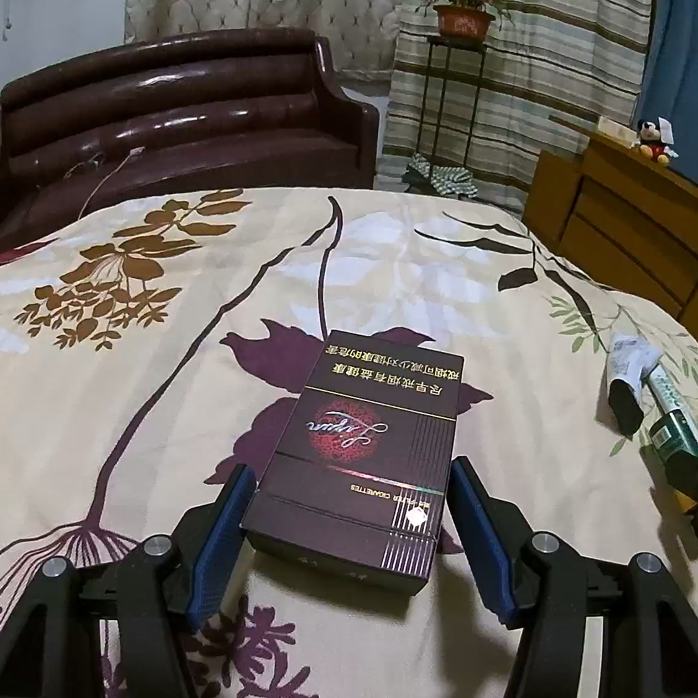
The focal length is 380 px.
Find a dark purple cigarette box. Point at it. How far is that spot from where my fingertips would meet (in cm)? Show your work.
Where the fingertips would meet: at (349, 474), depth ≈ 13.1 cm
Dark purple cigarette box: at (349, 496), depth ≈ 10.4 cm
Ahead = object depth − fingertip depth = 10.4 − 13.1 = -2.7 cm
Right of the fingertips ≈ 0.0 cm
Down from the fingertips ≈ 0.0 cm
Straight-line distance = √(ahead² + right² + down²) = √((-2.7)² + 0.0² + 0.0²) = 2.7 cm
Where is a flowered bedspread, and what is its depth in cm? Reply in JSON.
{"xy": [81, 387], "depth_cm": 15.8}
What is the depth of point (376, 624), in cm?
10.5
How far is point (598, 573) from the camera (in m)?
0.065
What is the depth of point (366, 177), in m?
1.650
